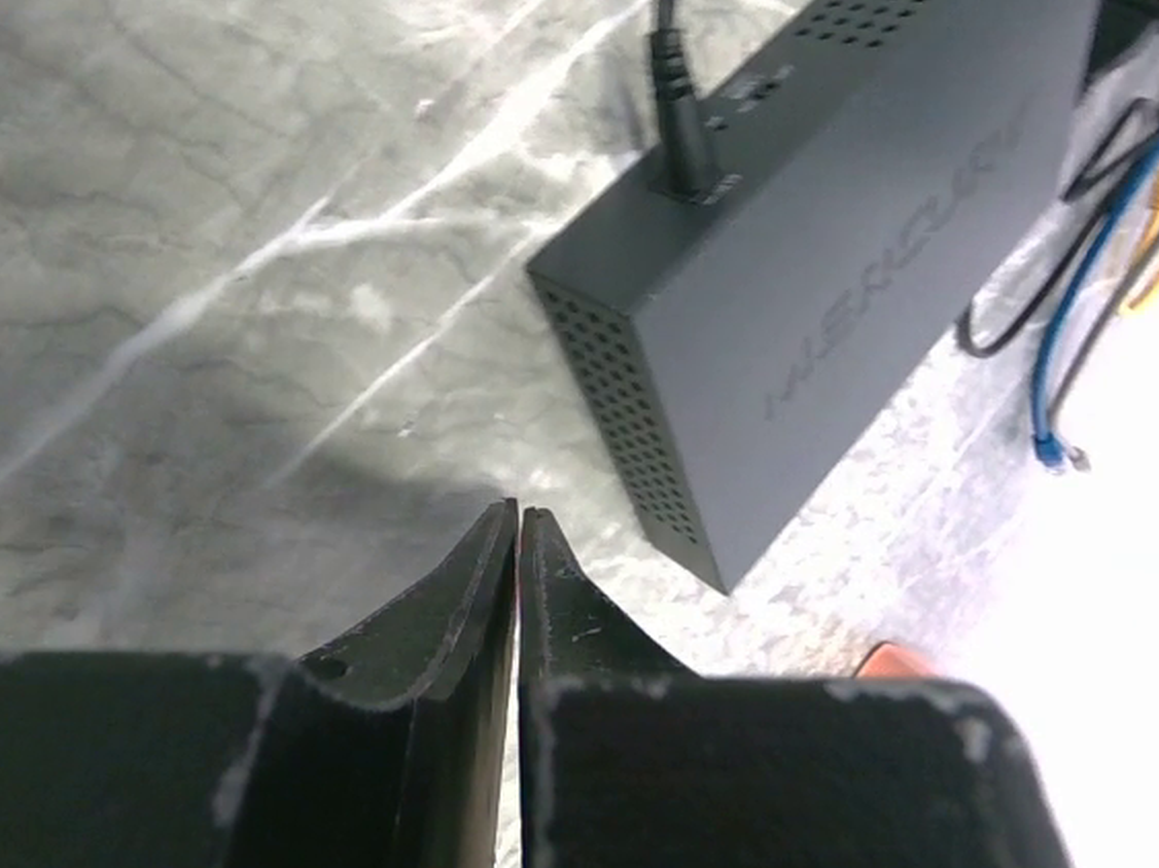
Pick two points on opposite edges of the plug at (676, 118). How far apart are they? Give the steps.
Real size ≈ 2.7 cm
Edge pixels: (654, 33), (698, 200)
Size in the image = √((698 − 654)² + (200 − 33)²) = 173 px
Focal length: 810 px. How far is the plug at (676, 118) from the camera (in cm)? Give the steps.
Depth = focal length × real size ÷ size in the image = 810 × 2.7 ÷ 173 = 12.6 cm
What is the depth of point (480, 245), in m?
0.13
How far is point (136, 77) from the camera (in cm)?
8.6
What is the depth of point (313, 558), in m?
0.13
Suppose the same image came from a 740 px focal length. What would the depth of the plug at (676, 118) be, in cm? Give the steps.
Depth = focal length × real size ÷ size in the image = 740 × 2.7 ÷ 173 = 11.5 cm
